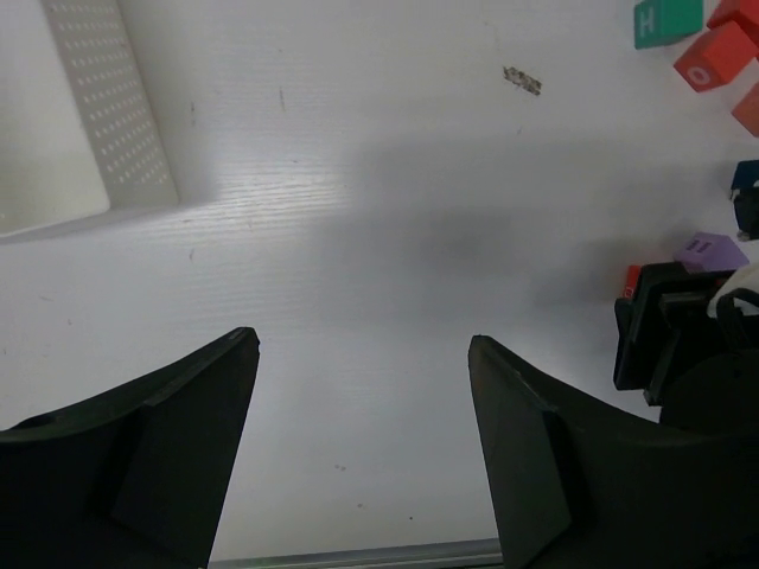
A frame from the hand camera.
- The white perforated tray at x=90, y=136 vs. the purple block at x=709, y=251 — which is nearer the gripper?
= white perforated tray
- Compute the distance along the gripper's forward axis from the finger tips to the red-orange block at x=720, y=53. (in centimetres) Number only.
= 24.0
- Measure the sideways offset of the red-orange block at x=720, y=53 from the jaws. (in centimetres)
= 23.4 right
